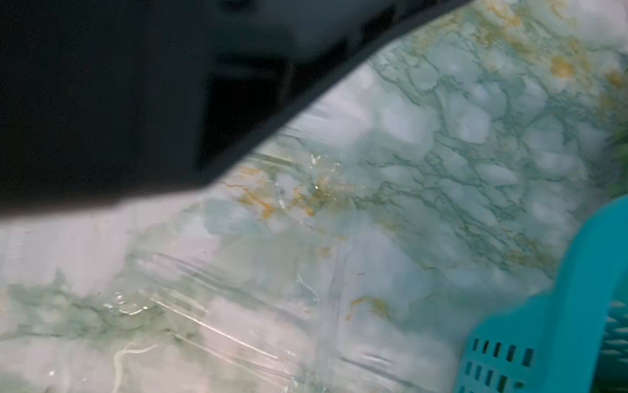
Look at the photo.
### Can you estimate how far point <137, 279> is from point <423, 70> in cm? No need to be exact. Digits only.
19

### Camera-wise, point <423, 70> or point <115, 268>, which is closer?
point <115, 268>

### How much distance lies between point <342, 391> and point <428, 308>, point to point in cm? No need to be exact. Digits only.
6

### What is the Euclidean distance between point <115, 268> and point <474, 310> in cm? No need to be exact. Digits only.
19

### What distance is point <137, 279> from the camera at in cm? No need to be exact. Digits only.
18

